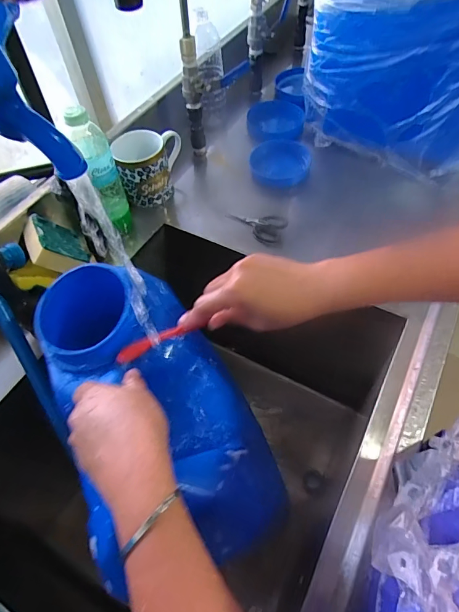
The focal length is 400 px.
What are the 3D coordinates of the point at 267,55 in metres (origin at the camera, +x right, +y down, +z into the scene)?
(0.095, -0.629, 1.001)

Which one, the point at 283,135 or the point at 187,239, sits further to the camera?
the point at 283,135

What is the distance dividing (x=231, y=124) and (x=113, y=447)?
0.794 metres

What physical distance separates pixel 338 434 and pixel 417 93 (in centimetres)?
63.9

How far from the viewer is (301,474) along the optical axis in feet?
2.636

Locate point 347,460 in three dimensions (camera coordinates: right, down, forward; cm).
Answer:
(23.4, 30.7, 79.2)

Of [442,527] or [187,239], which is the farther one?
[187,239]

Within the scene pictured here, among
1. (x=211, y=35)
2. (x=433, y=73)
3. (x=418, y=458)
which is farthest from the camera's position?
(x=211, y=35)

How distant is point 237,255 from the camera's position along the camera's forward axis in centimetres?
64.9

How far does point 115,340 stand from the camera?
0.405m

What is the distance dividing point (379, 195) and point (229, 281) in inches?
18.88

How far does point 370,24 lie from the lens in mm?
598

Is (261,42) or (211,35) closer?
(211,35)

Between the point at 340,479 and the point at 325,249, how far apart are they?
1.495 ft

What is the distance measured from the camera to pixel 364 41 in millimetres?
624

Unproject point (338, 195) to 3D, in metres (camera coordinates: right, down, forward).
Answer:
(0.199, -0.201, 0.728)

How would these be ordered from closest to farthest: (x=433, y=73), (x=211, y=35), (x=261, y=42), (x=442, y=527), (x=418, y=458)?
(x=442, y=527)
(x=418, y=458)
(x=433, y=73)
(x=211, y=35)
(x=261, y=42)

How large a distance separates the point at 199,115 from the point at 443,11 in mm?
404

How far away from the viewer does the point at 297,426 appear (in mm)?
849

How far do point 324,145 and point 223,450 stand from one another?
657 millimetres

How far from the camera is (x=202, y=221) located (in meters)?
0.708

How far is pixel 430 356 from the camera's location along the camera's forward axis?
523mm

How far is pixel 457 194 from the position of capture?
0.690 metres
